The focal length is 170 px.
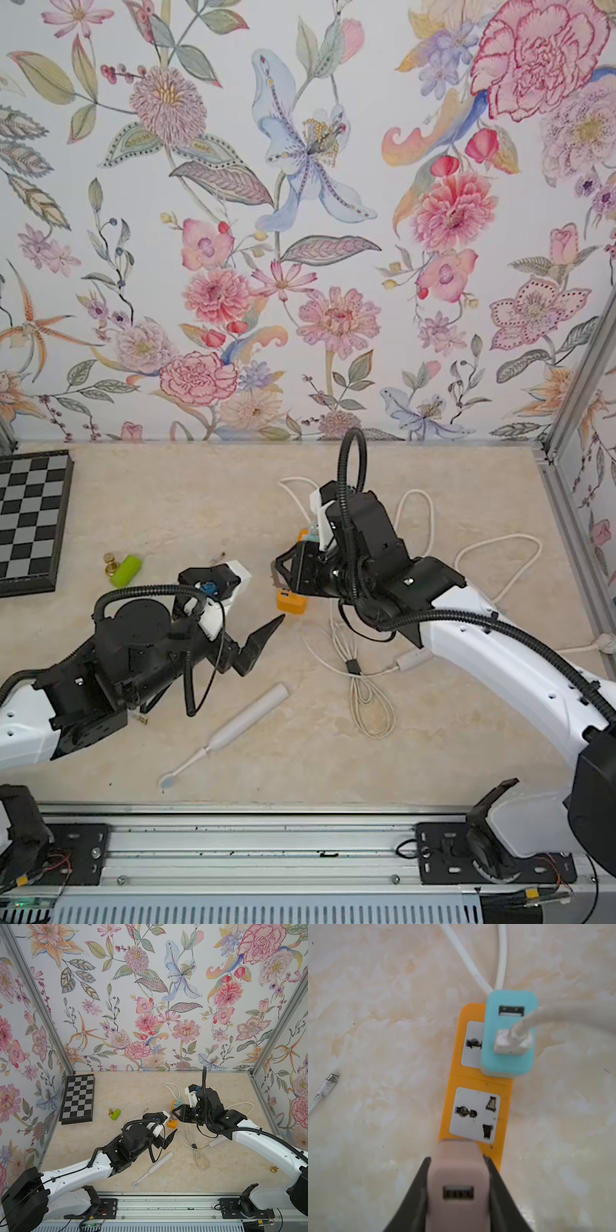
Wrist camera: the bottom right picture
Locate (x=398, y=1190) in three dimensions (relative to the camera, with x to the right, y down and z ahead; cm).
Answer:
(-6.2, 10.2, 16.9)

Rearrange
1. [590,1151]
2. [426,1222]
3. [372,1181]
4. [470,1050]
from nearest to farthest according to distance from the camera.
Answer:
[426,1222] < [470,1050] < [590,1151] < [372,1181]

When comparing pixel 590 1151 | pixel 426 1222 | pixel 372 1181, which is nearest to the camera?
pixel 426 1222

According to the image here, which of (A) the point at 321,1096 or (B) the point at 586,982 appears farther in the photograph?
(A) the point at 321,1096

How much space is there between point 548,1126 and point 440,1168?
0.377 ft

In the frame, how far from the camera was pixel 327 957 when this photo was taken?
19.1 cm

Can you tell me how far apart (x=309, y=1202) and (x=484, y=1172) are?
0.718ft

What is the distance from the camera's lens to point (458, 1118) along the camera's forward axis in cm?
12.4

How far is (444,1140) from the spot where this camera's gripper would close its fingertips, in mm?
21

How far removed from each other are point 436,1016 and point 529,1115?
125 mm

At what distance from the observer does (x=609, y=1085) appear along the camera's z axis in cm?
14.8

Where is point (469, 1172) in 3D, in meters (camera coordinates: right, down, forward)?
(0.003, 0.038, 0.077)

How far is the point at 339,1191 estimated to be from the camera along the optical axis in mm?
177

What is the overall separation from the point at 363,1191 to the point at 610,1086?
0.25 metres

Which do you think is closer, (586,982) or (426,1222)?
(426,1222)

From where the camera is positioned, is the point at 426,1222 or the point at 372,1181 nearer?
the point at 426,1222

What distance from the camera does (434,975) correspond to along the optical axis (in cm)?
17.3

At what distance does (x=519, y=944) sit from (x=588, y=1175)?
0.20 m

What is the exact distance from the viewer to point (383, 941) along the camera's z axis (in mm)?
181

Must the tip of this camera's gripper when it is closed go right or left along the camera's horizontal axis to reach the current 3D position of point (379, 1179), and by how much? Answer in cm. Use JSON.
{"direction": "left", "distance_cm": 8.0}

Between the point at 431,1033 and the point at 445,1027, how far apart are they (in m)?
0.01

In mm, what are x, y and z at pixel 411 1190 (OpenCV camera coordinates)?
(-22, 45, 75)

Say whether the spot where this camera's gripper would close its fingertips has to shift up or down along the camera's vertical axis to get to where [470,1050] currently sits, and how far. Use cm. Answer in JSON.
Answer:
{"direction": "up", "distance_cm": 6.6}

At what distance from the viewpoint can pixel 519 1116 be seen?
157 mm

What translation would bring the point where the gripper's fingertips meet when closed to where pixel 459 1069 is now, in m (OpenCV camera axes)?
(0.000, -0.053, 0.029)

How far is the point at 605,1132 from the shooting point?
0.484ft

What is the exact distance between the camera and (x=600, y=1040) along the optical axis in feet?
0.49
